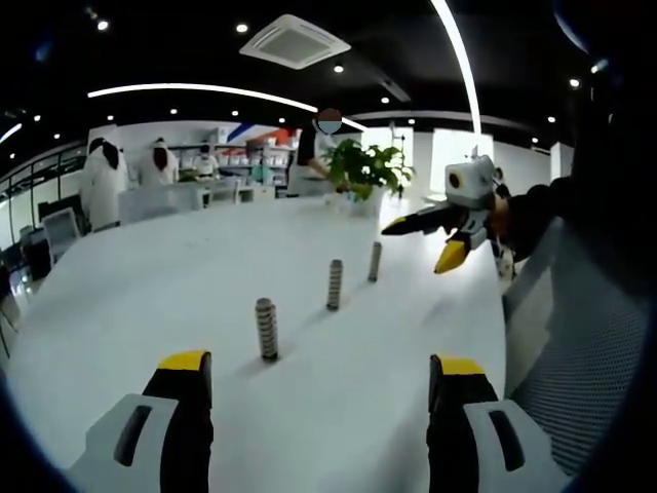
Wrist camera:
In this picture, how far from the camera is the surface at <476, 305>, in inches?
9.9

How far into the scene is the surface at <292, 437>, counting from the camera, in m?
0.100

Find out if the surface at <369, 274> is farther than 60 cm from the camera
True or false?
false

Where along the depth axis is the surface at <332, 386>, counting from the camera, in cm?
14.4

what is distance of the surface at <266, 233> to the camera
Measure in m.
0.558

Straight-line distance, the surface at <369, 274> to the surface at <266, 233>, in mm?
335

